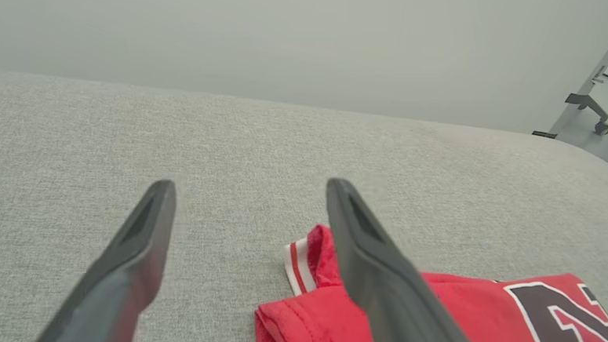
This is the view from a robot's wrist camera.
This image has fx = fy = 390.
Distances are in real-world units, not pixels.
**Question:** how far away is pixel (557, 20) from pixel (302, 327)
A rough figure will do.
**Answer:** As the crow flies, pixel (302, 327) to pixel (557, 20) is 778 mm.

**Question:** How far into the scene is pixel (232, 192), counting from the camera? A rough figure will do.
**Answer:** Pixel (232, 192) lies at roughly 287 mm from the camera.

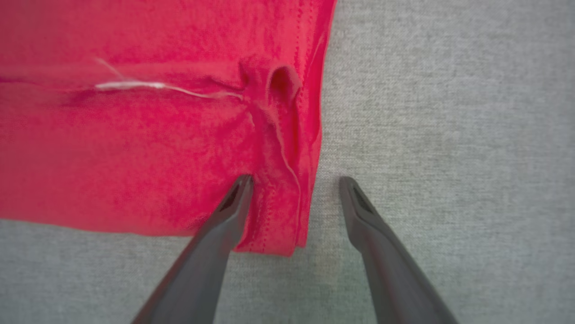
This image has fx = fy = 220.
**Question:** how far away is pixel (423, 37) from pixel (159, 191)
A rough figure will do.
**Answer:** As the crow flies, pixel (159, 191) to pixel (423, 37) is 138 mm.

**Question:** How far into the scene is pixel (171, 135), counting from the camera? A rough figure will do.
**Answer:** Pixel (171, 135) lies at roughly 98 mm from the camera.

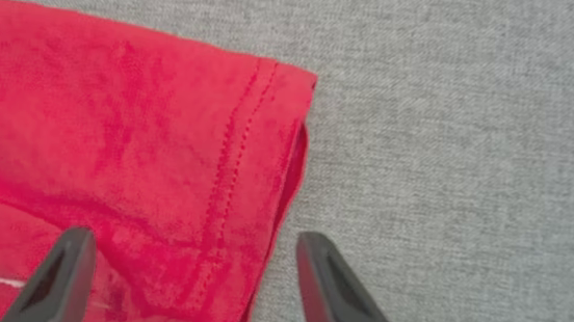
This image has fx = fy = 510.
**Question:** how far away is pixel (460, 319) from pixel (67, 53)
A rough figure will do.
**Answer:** As the crow flies, pixel (67, 53) to pixel (460, 319) is 132 mm.

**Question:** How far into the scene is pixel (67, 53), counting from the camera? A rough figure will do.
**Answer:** Pixel (67, 53) lies at roughly 140 mm from the camera.

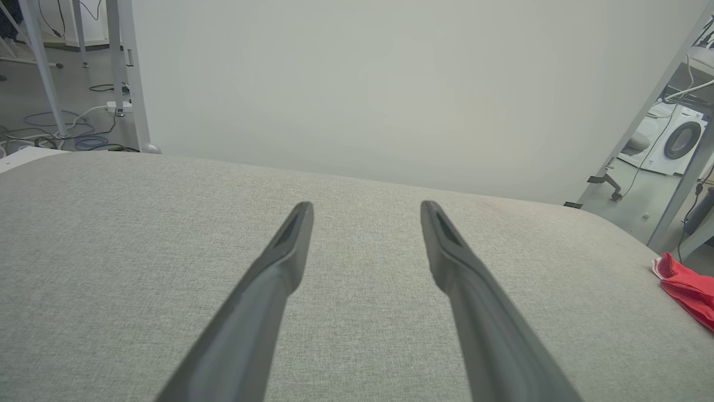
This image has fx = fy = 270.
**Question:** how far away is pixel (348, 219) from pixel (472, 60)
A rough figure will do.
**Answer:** As the crow flies, pixel (472, 60) to pixel (348, 219) is 473 mm.

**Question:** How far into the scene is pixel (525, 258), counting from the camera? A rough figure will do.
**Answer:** Pixel (525, 258) lies at roughly 354 mm from the camera.

